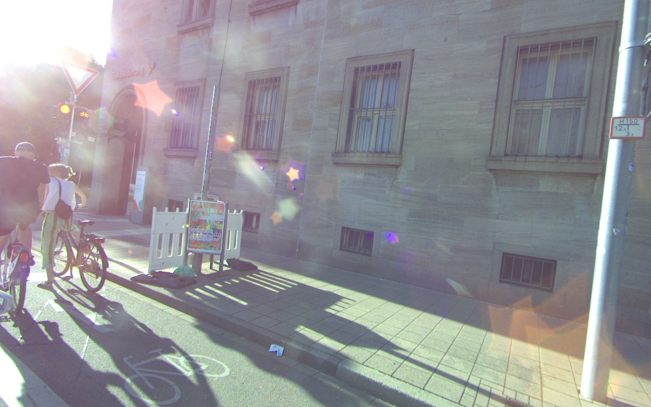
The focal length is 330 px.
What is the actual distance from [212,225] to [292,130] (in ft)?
12.6

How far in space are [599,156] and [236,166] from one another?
8.23m

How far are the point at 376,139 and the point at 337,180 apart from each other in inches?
50.8

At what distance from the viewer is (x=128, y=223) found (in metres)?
11.8

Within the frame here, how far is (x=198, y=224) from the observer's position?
227 inches

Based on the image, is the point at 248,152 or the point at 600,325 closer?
the point at 600,325

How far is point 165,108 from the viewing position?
1161 centimetres

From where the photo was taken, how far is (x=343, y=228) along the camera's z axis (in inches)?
309

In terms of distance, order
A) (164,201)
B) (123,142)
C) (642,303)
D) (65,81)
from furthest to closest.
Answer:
(123,142)
(164,201)
(65,81)
(642,303)

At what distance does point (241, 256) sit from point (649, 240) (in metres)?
7.34

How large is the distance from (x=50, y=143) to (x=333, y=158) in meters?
40.6

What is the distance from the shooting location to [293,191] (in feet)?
28.1

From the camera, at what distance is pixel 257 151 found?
29.9 feet

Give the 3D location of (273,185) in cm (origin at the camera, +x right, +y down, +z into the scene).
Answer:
(-141, -69, 890)

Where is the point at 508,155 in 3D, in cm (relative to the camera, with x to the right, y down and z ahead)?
(331, -101, 610)

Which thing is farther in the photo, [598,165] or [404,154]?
[404,154]

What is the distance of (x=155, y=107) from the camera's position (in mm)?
11957

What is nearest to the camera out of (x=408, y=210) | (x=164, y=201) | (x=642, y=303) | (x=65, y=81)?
(x=642, y=303)

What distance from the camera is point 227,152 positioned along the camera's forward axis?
32.5ft

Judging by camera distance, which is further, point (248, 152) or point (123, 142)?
point (123, 142)

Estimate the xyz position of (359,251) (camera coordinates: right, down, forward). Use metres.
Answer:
(0.72, 0.84, 7.55)

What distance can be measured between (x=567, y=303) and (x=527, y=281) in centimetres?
65

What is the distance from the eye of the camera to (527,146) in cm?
622
